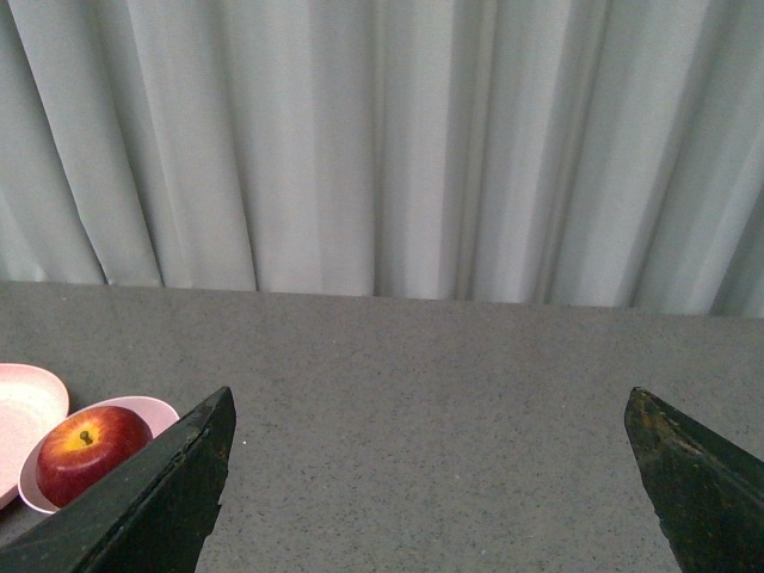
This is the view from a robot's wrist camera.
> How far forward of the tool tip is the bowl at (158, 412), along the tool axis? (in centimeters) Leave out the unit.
24.9
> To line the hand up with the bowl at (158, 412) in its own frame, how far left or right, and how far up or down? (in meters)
0.218 to the left and 0.248 down
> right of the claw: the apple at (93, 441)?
No.
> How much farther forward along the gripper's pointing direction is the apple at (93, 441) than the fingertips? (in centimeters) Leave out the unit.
17.3
